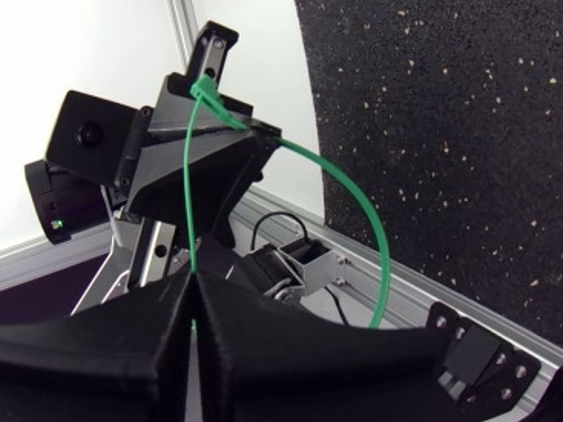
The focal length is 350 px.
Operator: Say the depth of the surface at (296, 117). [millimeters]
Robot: It's roughly 523 mm from the lens.
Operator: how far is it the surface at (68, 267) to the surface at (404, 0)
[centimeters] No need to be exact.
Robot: About 79 cm apart.
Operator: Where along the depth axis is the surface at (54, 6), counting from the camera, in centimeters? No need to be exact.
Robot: Approximately 50 cm.
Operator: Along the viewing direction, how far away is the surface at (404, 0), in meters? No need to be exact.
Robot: Somewhere near 0.28 m.
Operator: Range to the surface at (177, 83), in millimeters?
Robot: 162 mm or so.
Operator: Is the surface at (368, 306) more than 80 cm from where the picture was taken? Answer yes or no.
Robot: no
